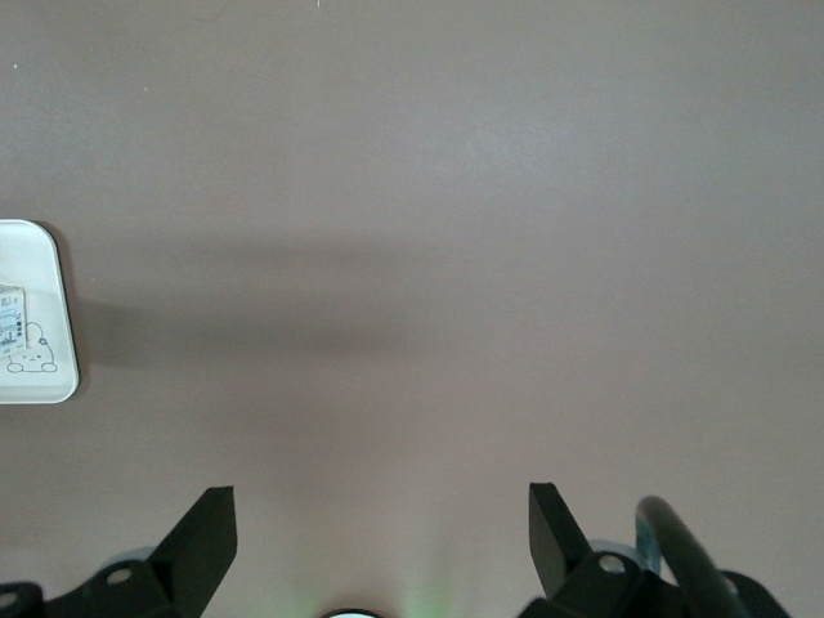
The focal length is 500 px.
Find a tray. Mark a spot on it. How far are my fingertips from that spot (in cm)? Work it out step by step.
Where the fingertips would meet: at (382, 492), depth: about 16.4 cm
Tray: at (32, 258), depth: about 56.1 cm
Forward = object depth - fingertip depth = 56.1 - 16.4 = 39.7 cm
Right of the fingertips: about -42.4 cm
Down from the fingertips: about -12.0 cm
Distance = sqrt(forward^2 + right^2 + down^2) = sqrt(39.7^2 + (-42.4)^2 + (-12.0)^2) = 59.3 cm
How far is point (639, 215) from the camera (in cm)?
55.2
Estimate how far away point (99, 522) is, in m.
0.653
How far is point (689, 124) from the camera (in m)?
0.528
